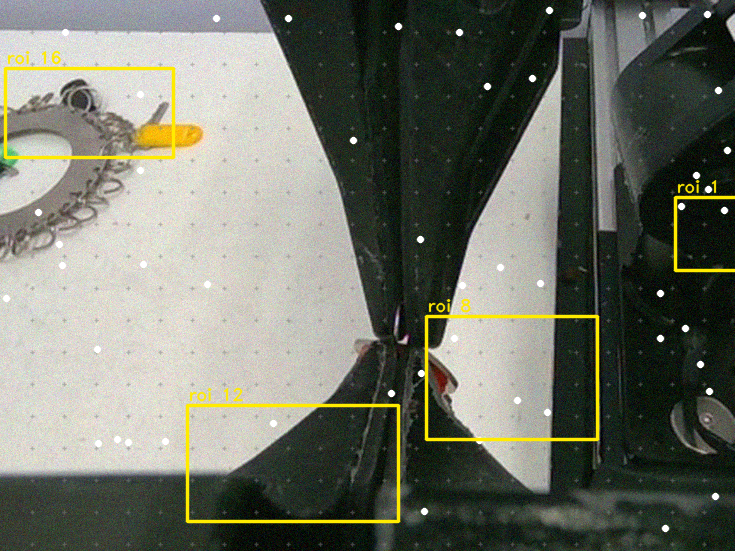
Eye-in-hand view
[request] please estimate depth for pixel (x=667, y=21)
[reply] It's about 509 mm away.
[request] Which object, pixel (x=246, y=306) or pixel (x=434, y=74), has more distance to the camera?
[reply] Pixel (x=246, y=306).
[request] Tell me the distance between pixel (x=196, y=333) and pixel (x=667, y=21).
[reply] I'd say 423 mm.
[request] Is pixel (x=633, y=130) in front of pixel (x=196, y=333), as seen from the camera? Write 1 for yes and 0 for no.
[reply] 1
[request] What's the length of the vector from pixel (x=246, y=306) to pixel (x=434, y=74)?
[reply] They're about 292 mm apart.
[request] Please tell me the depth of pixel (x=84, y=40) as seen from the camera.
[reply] Roughly 595 mm from the viewpoint.
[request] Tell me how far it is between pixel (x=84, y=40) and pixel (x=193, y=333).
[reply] ~348 mm
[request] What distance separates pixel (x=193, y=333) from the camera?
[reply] Roughly 382 mm.
